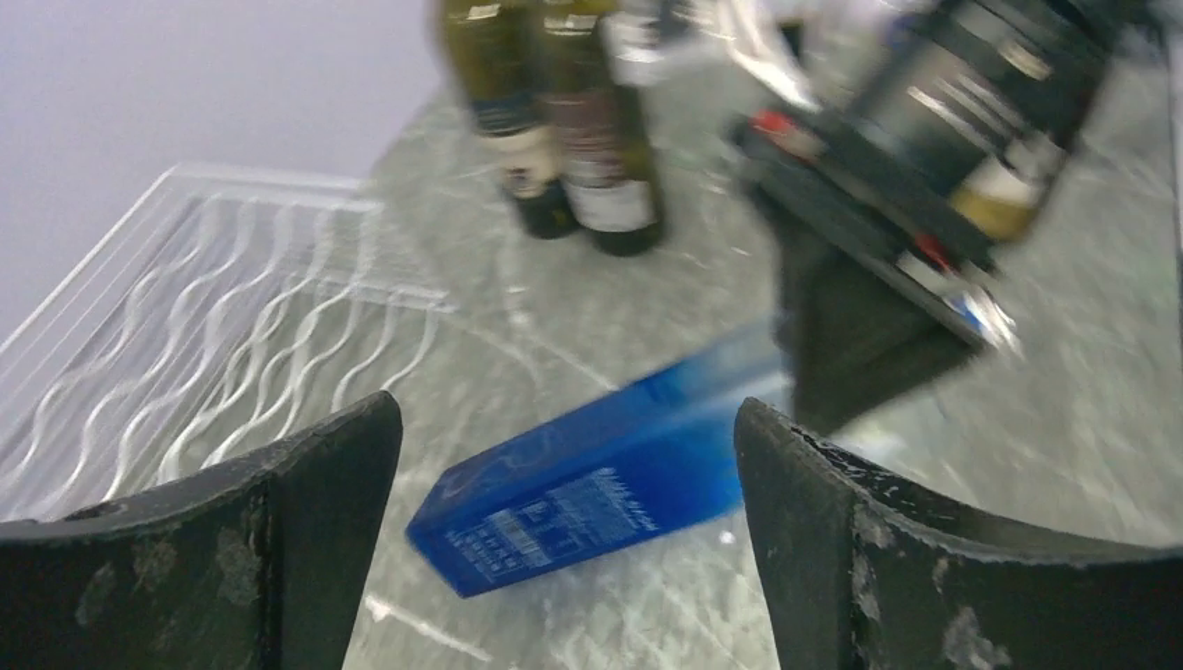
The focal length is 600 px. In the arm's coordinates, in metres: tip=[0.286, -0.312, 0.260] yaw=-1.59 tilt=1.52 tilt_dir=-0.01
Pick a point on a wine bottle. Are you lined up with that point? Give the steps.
Wine bottle: pixel (593, 105)
Going straight down, the gripper lands at: (683, 619)
Gap right in the picture ≈ -0.017 m
Gap up in the picture ≈ 0.273 m
Picture right, in the arm's axes = (cos(yaw), sin(yaw)) = (cos(-1.59), sin(-1.59)) = (-0.019, -1.000)
Picture up, in the arm's axes = (-sin(yaw), cos(yaw)) = (1.000, -0.019)
Move = gap right × picture right + gap up × picture up = -0.017 × (-0.019, -1.000) + 0.273 × (1.000, -0.019) = (0.273, 0.012) m
Target = tip + move = (0.286, -0.312) + (0.273, 0.012) = (0.559, -0.300) m
Distance to move = √(0.273² + 0.012²) = 0.273 m
Lined up (within 0.02 m)? 0.273 ≥ 0.02, so no
